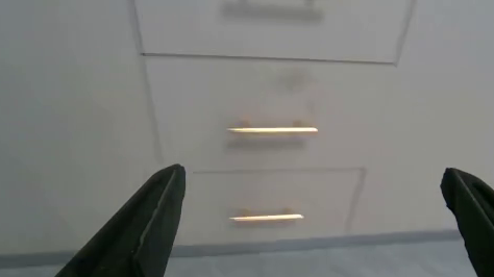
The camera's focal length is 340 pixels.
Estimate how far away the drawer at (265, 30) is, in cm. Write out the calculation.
True span ≈ 41.0 cm
Endpoints: (140, 30), (402, 30)
Apparent span = 402 − 140 = 262 px
Depth = focal length × true span ÷ apparent span = 340 × 41.0 ÷ 262 = 53.2 cm
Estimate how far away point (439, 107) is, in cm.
68.5
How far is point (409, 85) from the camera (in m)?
0.639
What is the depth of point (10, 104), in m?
0.528
